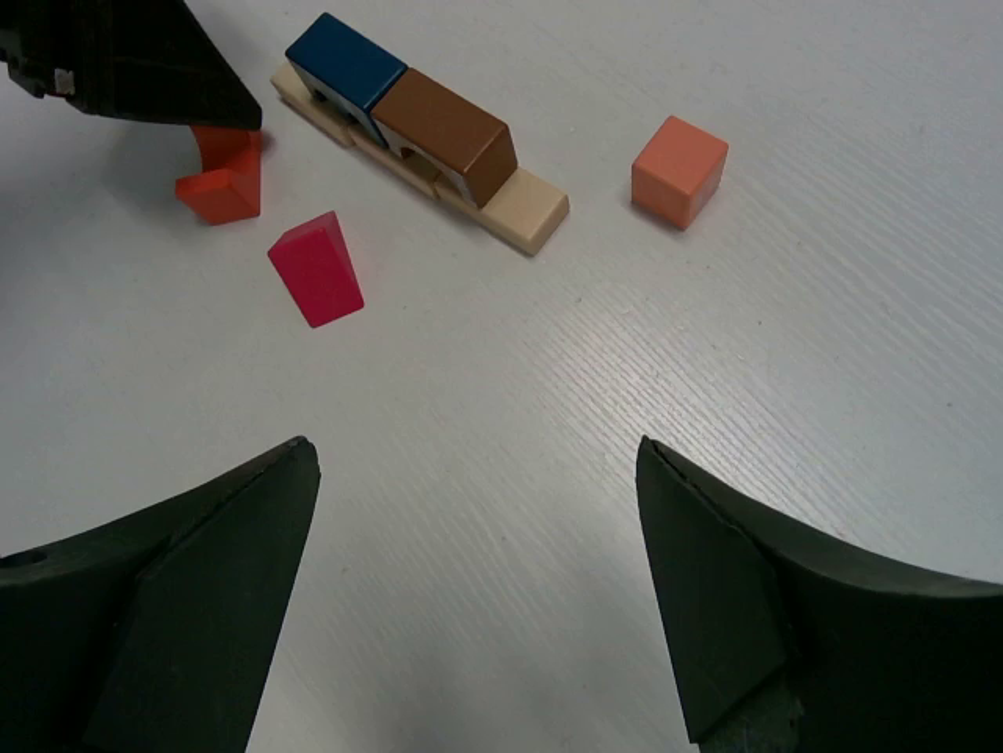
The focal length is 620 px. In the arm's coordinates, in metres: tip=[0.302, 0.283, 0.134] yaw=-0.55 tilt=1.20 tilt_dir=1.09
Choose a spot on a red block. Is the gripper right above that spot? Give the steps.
Red block: at (311, 259)
Going straight down, the gripper lands at: (534, 508)
Error right in the picture ≈ -0.100 m
Error up in the picture ≈ 0.111 m
Picture right, in the arm's axes = (cos(yaw), sin(yaw)) = (cos(-0.55), sin(-0.55)) = (0.853, -0.523)
Picture up, in the arm's axes = (-sin(yaw), cos(yaw)) = (0.523, 0.853)
Move = error right × picture right + error up × picture up = -0.100 × (0.853, -0.523) + 0.111 × (0.523, 0.853) = (-0.027, 0.147) m
Goal = tip + move = (0.302, 0.283) + (-0.027, 0.147) = (0.275, 0.430) m
Distance to move = √((-0.027)² + 0.147²) = 0.149 m
Lined up (within 0.02 m)? 0.149 ≥ 0.02, so no
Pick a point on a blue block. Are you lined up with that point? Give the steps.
Blue block: at (347, 69)
Going straight down, the gripper lands at: (534, 508)
Error right in the picture ≈ -0.078 m
Error up in the picture ≈ 0.195 m
Picture right, in the arm's axes = (cos(yaw), sin(yaw)) = (cos(-0.55), sin(-0.55)) = (0.853, -0.523)
Picture up, in the arm's axes = (-sin(yaw), cos(yaw)) = (0.523, 0.853)
Move = error right × picture right + error up × picture up = -0.078 × (0.853, -0.523) + 0.195 × (0.523, 0.853) = (0.035, 0.207) m
Goal = tip + move = (0.302, 0.283) + (0.035, 0.207) = (0.337, 0.490) m
Distance to move = √(0.035² + 0.207²) = 0.210 m
Lined up (within 0.02 m)? 0.210 ≥ 0.02, so no
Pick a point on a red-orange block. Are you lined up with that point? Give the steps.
Red-orange block: at (677, 171)
Going straight down, the gripper lands at: (534, 508)
Error right in the picture ≈ 0.066 m
Error up in the picture ≈ 0.133 m
Picture right, in the arm's axes = (cos(yaw), sin(yaw)) = (cos(-0.55), sin(-0.55)) = (0.853, -0.523)
Picture up, in the arm's axes = (-sin(yaw), cos(yaw)) = (0.523, 0.853)
Move = error right × picture right + error up × picture up = 0.066 × (0.853, -0.523) + 0.133 × (0.523, 0.853) = (0.126, 0.079) m
Goal = tip + move = (0.302, 0.283) + (0.126, 0.079) = (0.428, 0.362) m
Distance to move = √(0.126² + 0.079²) = 0.149 m
Lined up (within 0.02 m)? 0.149 ≥ 0.02, so no
